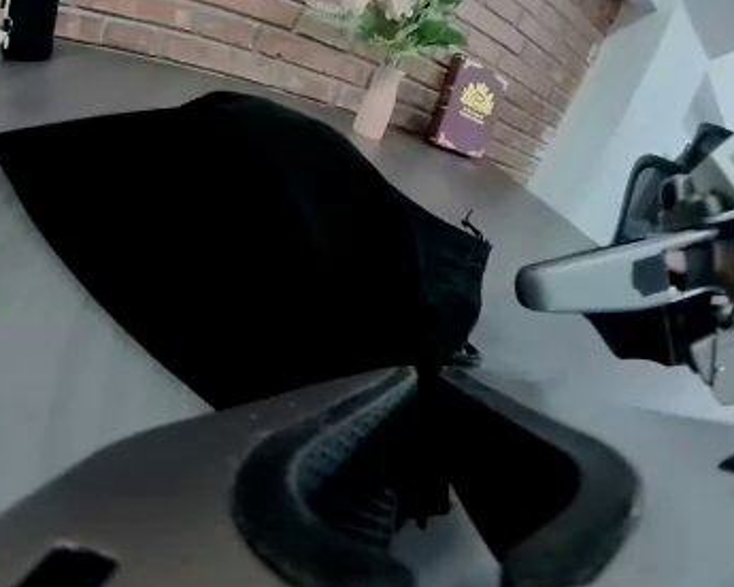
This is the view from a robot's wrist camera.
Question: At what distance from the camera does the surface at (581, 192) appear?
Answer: 776 mm

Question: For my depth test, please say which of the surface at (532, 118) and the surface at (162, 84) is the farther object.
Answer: The surface at (532, 118)

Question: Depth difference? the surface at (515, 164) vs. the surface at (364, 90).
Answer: 282 mm

